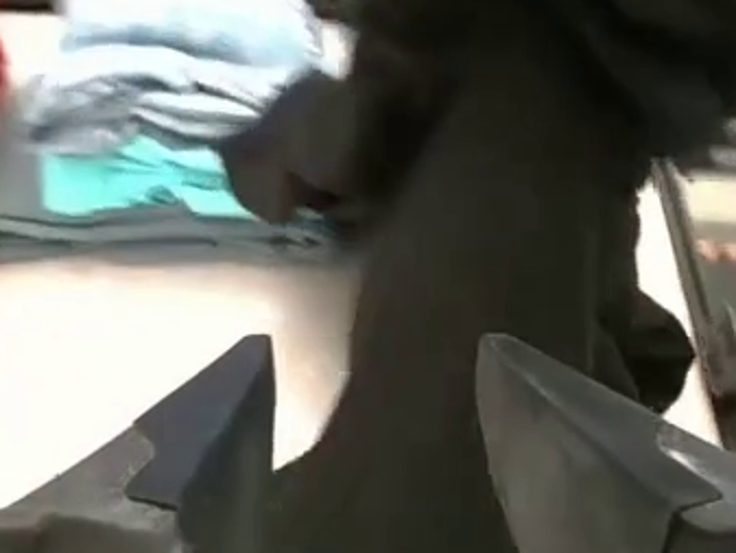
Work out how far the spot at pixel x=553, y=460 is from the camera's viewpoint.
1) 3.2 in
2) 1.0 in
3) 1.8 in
1
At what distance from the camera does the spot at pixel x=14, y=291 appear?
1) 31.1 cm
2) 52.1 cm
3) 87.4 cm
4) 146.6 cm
2
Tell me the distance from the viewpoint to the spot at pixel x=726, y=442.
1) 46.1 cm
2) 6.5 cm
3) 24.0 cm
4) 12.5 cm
1
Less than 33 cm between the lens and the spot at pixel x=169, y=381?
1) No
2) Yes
1
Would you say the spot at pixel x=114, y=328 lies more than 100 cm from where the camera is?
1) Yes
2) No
2
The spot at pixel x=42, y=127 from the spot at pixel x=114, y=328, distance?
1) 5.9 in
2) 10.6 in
1
